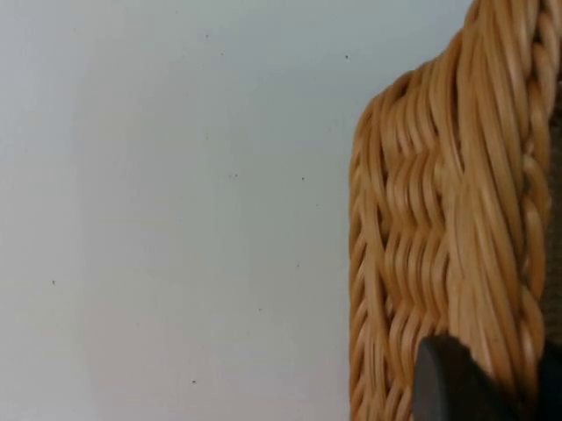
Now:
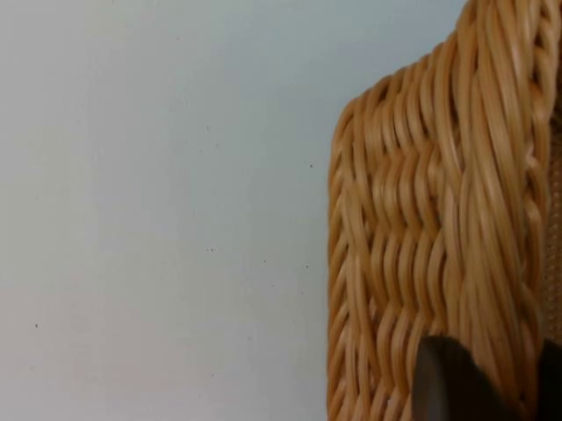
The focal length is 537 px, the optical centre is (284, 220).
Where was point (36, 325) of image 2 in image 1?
[53, 289]
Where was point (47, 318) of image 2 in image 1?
[62, 280]
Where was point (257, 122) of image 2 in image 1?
[266, 21]
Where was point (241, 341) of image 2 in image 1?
[285, 276]
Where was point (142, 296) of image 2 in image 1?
[162, 242]
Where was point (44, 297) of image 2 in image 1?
[54, 259]
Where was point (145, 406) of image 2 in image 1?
[186, 357]
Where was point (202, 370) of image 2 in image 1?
[244, 312]
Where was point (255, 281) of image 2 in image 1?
[292, 207]
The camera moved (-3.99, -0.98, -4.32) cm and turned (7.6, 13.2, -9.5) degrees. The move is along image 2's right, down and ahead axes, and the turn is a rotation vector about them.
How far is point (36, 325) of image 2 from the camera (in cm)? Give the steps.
Same point in image 1: (53, 289)
Lens distortion: small
With the camera's turn undone = (53, 289) rotated by (-7.6, -13.2, 9.5) degrees = (-138, 321)
Parallax in x = -138 − 36 = -174 px
Pixels from centre = -138 − 284 = -422 px
Depth = (focal length × move right − pixels from centre × move ahead) ÷ parallax = (537 × (-3.99) − (-422) × (-4.32)) ÷ (-174) = (-2142.63 − 1823.04) ÷ (-174) = -3965.67 ÷ (-174) = 22.8 cm
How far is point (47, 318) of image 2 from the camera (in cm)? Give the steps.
Same point in image 1: (62, 280)
Lens distortion: small
With the camera's turn undone = (62, 280) rotated by (-7.6, -13.2, 9.5) degrees = (-123, 312)
Parallax in x = -123 − 47 = -170 px
Pixels from centre = -123 − 284 = -407 px
Depth = (focal length × move right − pixels from centre × move ahead) ÷ parallax = (537 × (-3.99) − (-407) × (-4.32)) ÷ (-170) = (-2142.63 − 1758.24) ÷ (-170) = -3900.87 ÷ (-170) = 22.9 cm
